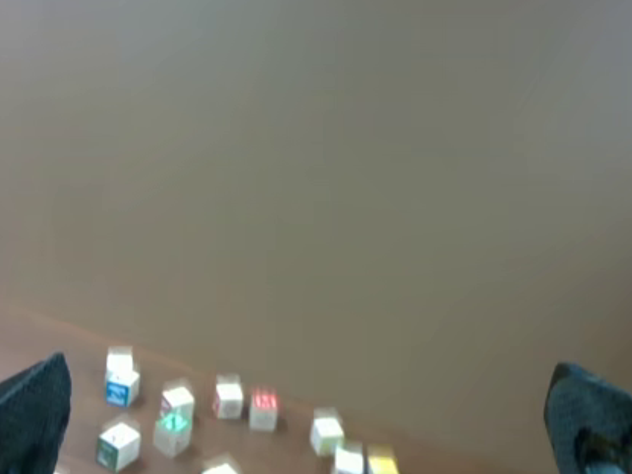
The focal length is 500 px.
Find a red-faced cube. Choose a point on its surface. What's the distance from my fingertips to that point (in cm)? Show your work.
Where the fingertips would meet: pixel (308, 385), depth ≈ 9.5 cm
Red-faced cube: pixel (264, 406), depth ≈ 60.5 cm
Ahead = object depth − fingertip depth = 60.5 − 9.5 = 51.0 cm
Right of the fingertips ≈ -5.5 cm
Down from the fingertips ≈ 21.3 cm
Total distance = √(ahead² + right² + down²) = √(51.0² + (-5.5)² + 21.3²) = 55.5 cm
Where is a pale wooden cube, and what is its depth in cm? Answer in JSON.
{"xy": [325, 429], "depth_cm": 58.4}
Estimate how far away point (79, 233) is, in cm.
74.2
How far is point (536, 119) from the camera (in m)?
0.566
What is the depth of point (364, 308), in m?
0.648
